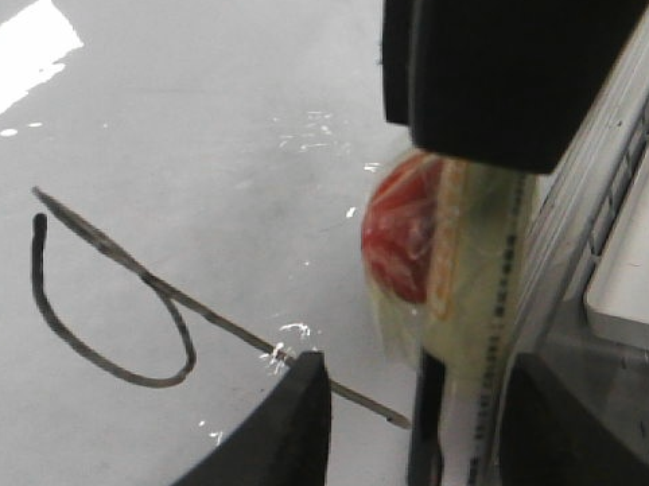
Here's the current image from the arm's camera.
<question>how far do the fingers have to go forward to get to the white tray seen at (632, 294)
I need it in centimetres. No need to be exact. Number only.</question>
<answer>28</answer>
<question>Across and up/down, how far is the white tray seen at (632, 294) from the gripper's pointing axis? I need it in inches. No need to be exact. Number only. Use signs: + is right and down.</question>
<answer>(6, 5)</answer>
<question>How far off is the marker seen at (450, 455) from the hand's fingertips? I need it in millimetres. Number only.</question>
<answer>11</answer>
